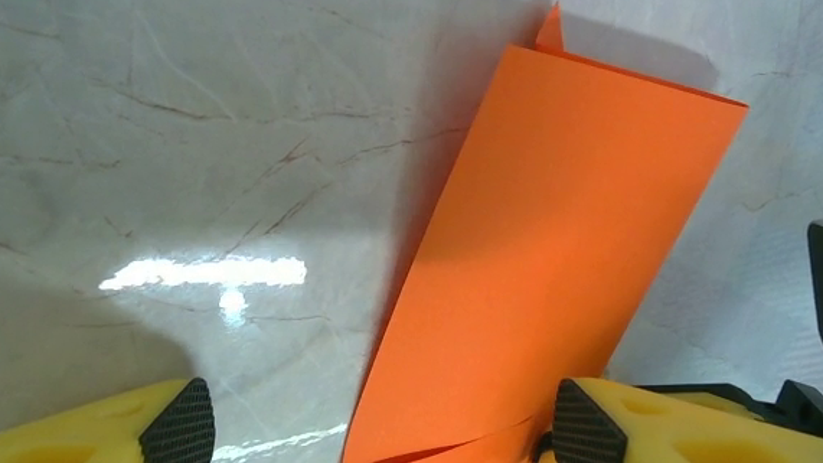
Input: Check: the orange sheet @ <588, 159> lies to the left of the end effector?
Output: No
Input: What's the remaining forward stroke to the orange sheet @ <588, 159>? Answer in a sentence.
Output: Projected onto the approach axis, the distance from the fingertips to the orange sheet @ <588, 159> comes to 2 inches.
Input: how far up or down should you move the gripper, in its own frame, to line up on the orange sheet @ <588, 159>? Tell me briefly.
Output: Move the gripper 1 inch up.
